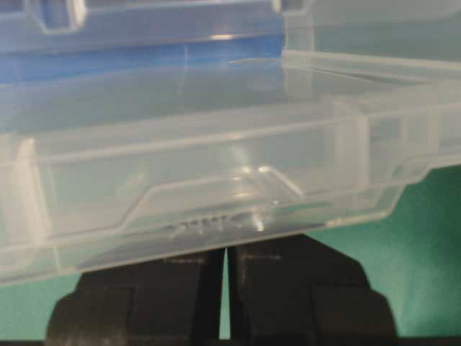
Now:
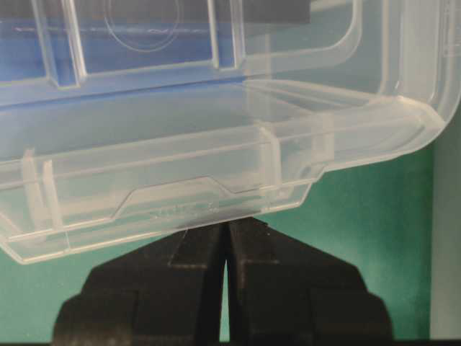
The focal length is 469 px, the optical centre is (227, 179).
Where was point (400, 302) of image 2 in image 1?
[451, 310]
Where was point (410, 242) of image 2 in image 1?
out of view
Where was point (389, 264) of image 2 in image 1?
[440, 268]
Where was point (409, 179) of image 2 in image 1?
out of view
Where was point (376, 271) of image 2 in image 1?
[425, 275]
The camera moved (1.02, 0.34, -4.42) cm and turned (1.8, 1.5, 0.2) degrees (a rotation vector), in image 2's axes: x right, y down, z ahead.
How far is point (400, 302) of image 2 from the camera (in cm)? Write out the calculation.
Match in image 1: (451, 310)
Lens distortion: small
Corrected for the turn = (451, 310) rotated by (-1.8, -1.5, -0.2) degrees = (439, 324)
Parallax in x = 439 - 400 = 39 px
Pixels from centre = 439 - 227 = 212 px
Depth = (focal length * move right - pixels from centre * move ahead) / parallax = (469 * 1.02 - 212 * (-4.42)) / 39 = (478.38 - (-937.04)) / 39 = 1415.42 / 39 = 36.3 cm
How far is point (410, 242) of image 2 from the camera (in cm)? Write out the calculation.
Match in image 1: out of view, so can't triangulate
Depth ≈ 34.9 cm
